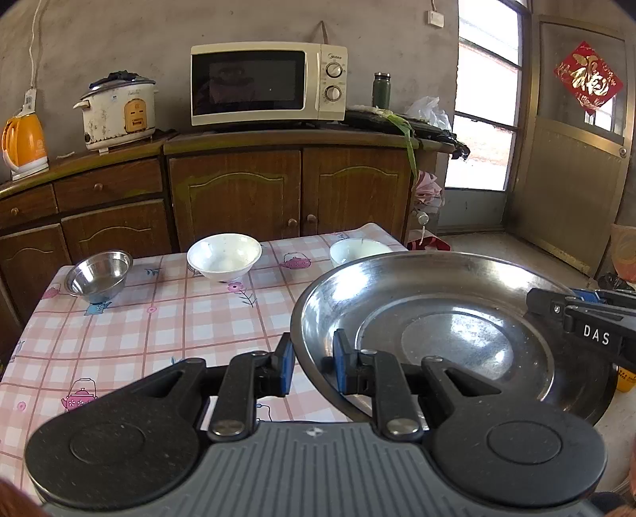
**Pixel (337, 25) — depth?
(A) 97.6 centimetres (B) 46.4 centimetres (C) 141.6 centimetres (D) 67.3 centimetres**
A

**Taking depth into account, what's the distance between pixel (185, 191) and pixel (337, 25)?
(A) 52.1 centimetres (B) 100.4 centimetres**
B

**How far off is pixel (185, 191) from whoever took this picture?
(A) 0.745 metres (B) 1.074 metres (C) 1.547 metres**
A

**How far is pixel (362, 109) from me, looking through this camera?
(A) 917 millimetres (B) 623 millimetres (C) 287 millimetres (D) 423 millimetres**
A

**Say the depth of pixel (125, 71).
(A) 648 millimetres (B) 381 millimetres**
A

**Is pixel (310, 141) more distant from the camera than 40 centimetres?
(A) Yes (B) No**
A

